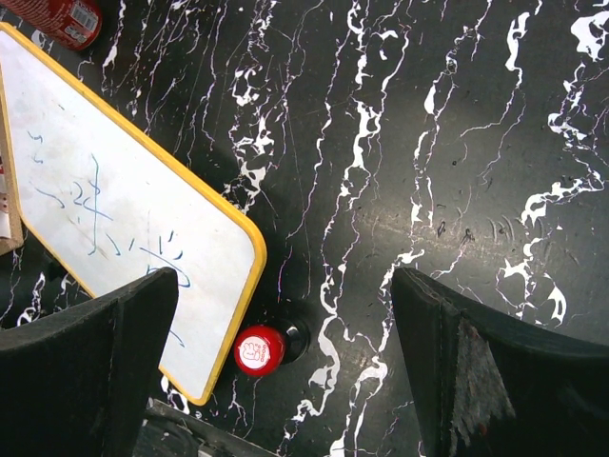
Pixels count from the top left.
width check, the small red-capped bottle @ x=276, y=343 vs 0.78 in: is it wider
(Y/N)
Y
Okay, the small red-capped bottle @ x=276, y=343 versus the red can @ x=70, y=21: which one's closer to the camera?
small red-capped bottle
